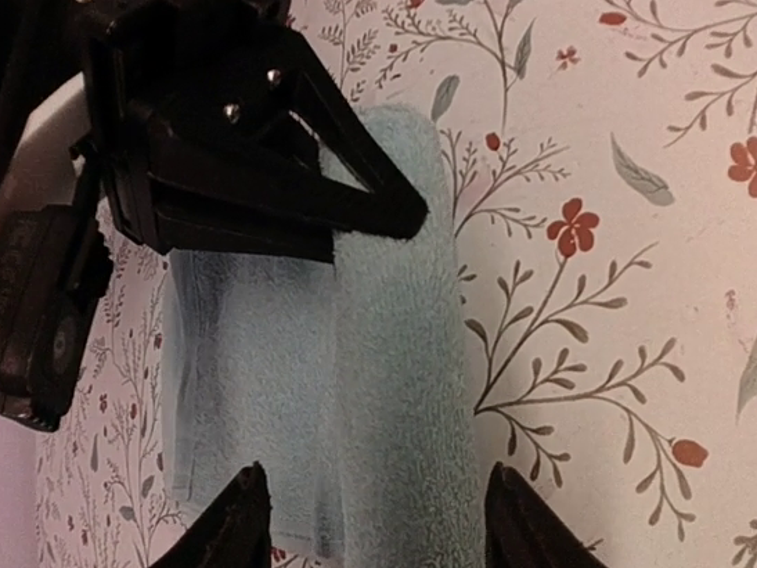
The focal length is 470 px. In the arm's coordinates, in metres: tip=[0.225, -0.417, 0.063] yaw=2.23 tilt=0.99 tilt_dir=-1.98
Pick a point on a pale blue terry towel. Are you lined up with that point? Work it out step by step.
Pale blue terry towel: pixel (317, 371)
Going straight down, the gripper lands at: (427, 480)
Gap right in the picture ≈ -0.072 m
Gap up in the picture ≈ 0.037 m
Picture right, in the arm's axes = (cos(yaw), sin(yaw)) = (cos(2.23), sin(2.23)) = (-0.612, 0.790)
Picture up, in the arm's axes = (-sin(yaw), cos(yaw)) = (-0.790, -0.612)
Move = gap right × picture right + gap up × picture up = -0.072 × (-0.612, 0.790) + 0.037 × (-0.790, -0.612) = (0.015, -0.080) m
Target = tip + move = (0.225, -0.417) + (0.015, -0.080) = (0.240, -0.497) m
Length of the move = √(0.015² + (-0.080)²) = 0.081 m
Lined up (within 0.02 m)? 0.081 ≥ 0.02, so no
